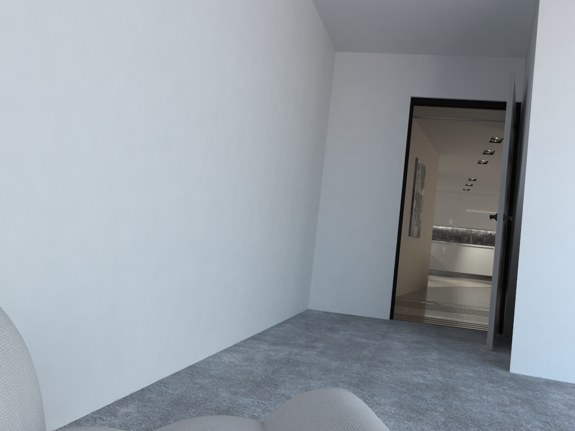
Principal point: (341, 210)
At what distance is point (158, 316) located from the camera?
203 centimetres

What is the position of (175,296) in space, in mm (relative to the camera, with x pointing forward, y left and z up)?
(2148, 724, -372)

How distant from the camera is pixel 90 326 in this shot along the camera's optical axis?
1.61m

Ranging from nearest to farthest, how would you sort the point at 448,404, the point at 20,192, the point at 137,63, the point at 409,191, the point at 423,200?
the point at 20,192
the point at 137,63
the point at 448,404
the point at 409,191
the point at 423,200

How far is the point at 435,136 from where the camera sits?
7920 mm

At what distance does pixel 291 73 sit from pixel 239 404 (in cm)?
234

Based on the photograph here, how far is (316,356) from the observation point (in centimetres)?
279

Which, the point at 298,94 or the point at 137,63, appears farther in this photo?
the point at 298,94

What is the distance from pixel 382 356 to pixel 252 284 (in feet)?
2.98

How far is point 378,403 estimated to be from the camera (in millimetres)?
2076

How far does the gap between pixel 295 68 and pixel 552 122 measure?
1778 mm

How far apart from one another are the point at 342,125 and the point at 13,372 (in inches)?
166

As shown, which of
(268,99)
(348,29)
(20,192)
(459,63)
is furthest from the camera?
(459,63)

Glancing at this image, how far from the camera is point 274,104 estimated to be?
318cm

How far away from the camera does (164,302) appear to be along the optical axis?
2065mm

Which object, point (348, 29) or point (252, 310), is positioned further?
point (348, 29)

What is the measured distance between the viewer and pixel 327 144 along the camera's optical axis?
4.76m

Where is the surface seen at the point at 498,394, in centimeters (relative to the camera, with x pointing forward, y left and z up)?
(241, -77, -90)

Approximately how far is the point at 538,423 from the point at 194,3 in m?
2.26

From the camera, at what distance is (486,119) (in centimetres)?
662

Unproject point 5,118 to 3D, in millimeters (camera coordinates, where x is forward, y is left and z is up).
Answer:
(1229, 836, 230)

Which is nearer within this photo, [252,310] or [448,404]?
[448,404]

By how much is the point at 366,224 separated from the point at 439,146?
445cm
